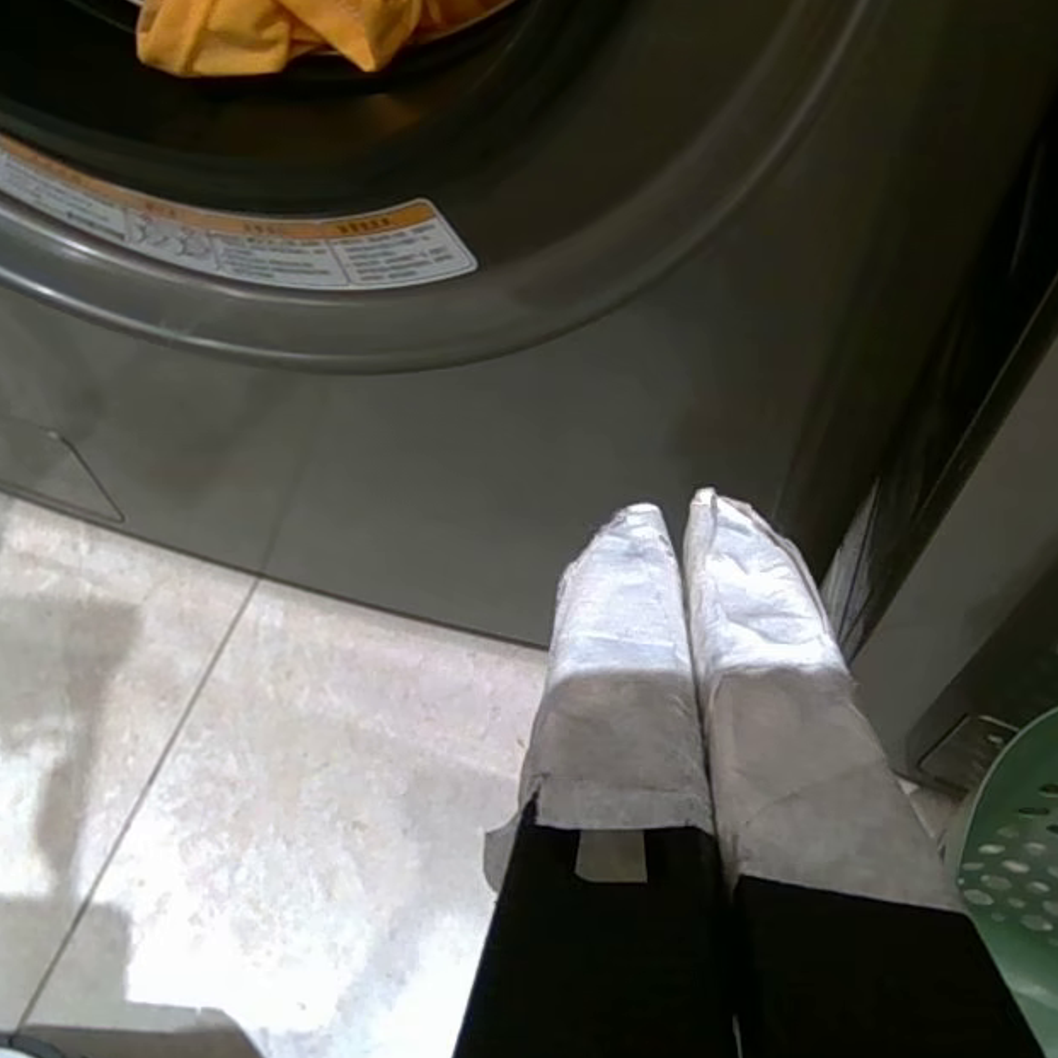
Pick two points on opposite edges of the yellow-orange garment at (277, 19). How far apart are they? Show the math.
Physical size ≈ 15.4 cm
Edge pixels: (138, 19), (476, 19)
Size in the image = 476 - 138 = 338 px
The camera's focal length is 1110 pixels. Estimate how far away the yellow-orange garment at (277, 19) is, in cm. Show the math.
Distance = focal length × physical size / size in the image = 1110 × 15.4 / 338 = 50.6 cm
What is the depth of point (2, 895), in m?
0.694
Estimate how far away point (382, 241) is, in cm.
48.8
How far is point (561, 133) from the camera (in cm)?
41.5
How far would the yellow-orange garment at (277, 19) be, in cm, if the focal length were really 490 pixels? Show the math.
Distance = focal length × physical size / size in the image = 490 × 15.4 / 338 = 22.3 cm
